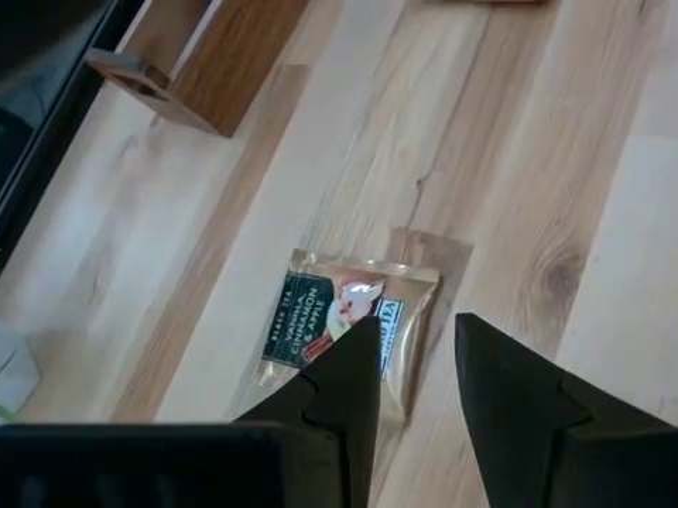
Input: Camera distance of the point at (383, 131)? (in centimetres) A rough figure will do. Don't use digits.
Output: twenty-three centimetres
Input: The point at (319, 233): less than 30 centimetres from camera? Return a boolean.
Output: true
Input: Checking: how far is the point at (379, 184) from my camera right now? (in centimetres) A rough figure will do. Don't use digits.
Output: twenty-two centimetres
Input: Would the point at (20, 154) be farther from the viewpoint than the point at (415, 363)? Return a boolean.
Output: true
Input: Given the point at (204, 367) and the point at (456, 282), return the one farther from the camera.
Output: the point at (204, 367)
